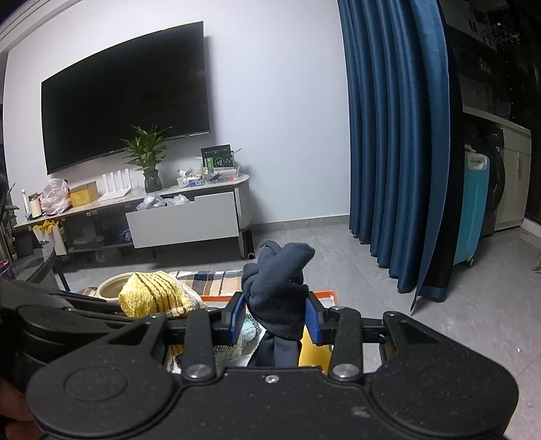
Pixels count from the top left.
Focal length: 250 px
Check whether the distance from the camera to the bundled dark blue cloth at (280, 281) is below 0.09 m. (yes/no) Answer: No.
Point (288, 138) or the low media console at (182, 220): which one is nearer the camera? Answer: The low media console at (182, 220).
Which object lies further away from the lens, the blue curtain at (399, 135) or point (122, 91)? Answer: Point (122, 91).
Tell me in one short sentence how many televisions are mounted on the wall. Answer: There is one television on the wall.
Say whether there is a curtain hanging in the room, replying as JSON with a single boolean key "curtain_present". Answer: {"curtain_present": true}
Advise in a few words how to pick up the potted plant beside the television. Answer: Grip the pot, not the leaves.
Where along the depth axis is the potted plant at (146, 152), counting from the camera (m)? Answer: 1.30 m.
